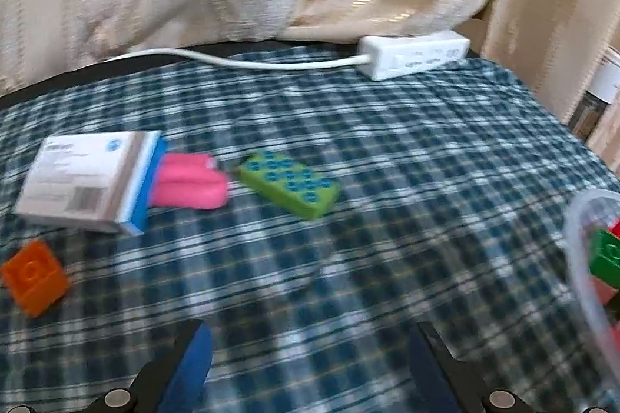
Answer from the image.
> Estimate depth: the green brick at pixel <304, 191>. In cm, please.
22.7 cm
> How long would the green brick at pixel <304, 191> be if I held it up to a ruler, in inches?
2.6 in
